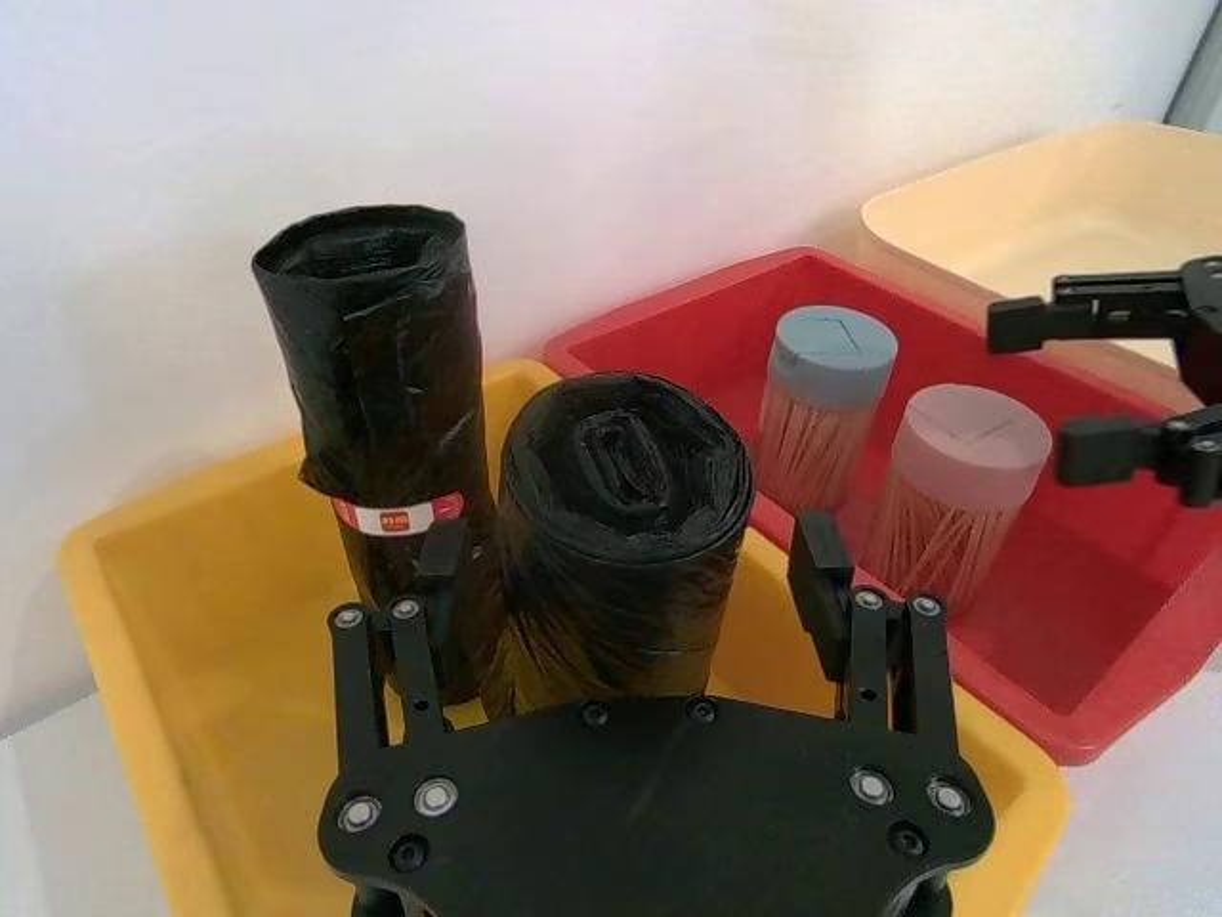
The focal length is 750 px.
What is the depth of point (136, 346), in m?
0.219
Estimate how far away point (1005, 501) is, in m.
0.259
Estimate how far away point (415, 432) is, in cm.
19.1
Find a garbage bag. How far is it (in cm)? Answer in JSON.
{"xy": [367, 287], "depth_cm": 16.4}
